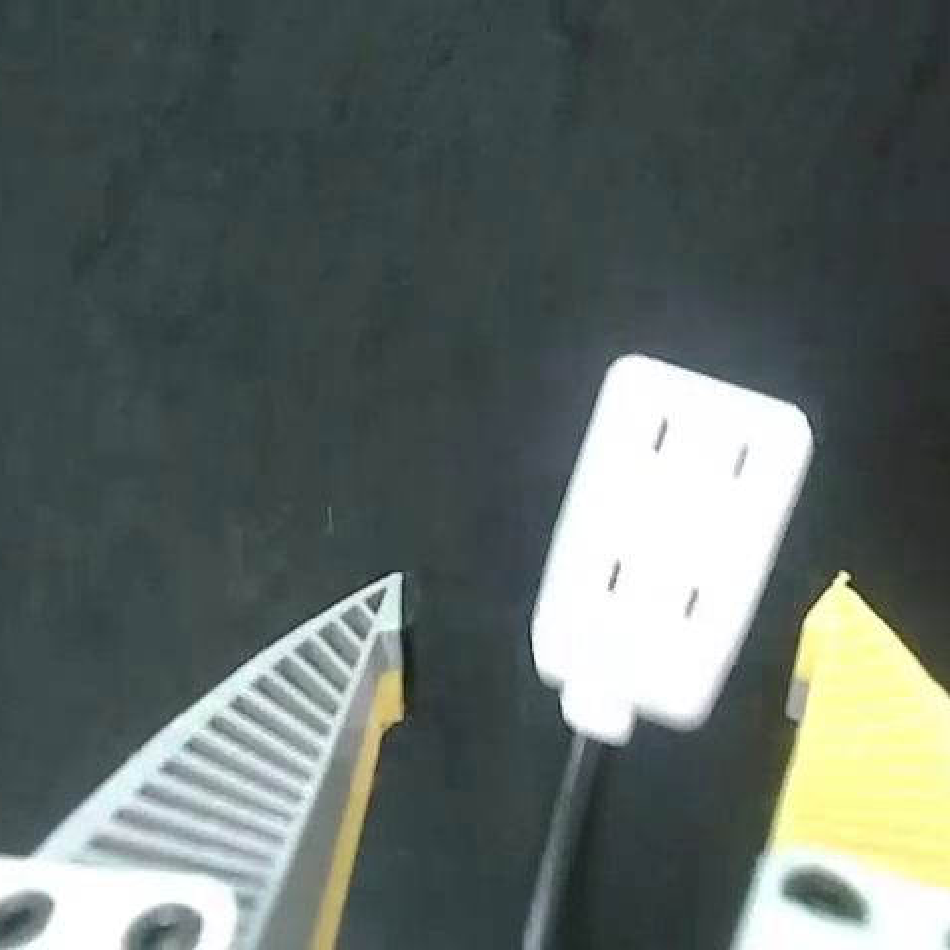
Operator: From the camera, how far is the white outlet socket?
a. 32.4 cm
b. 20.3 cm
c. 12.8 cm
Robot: c.
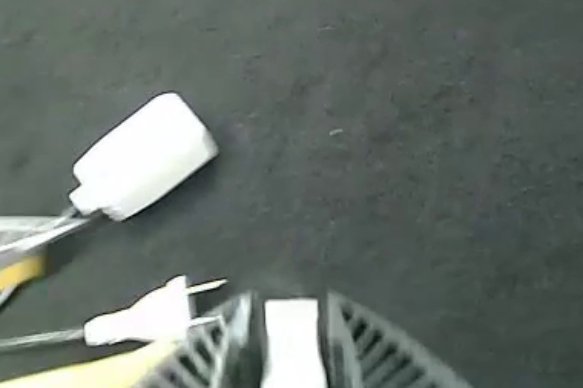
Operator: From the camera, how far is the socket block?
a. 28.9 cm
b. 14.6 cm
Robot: a.
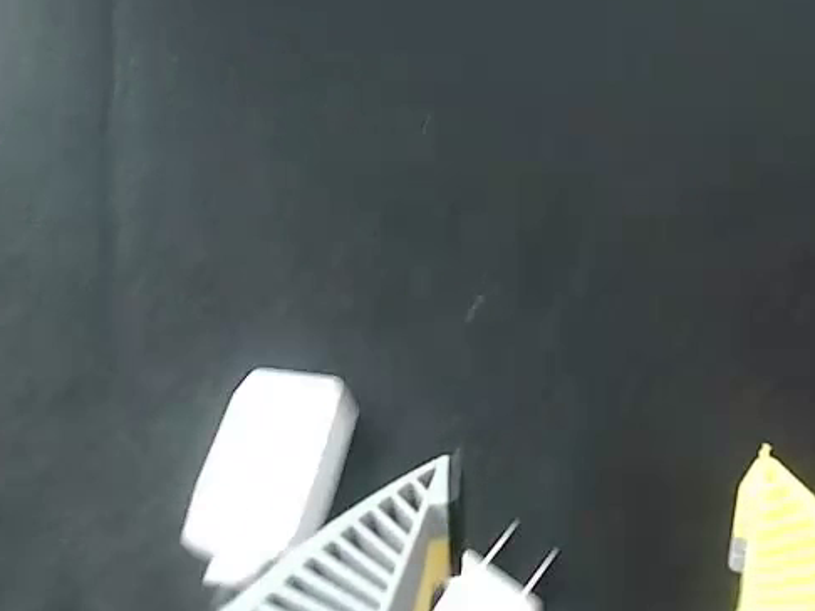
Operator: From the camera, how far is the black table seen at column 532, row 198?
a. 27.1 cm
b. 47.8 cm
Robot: a.
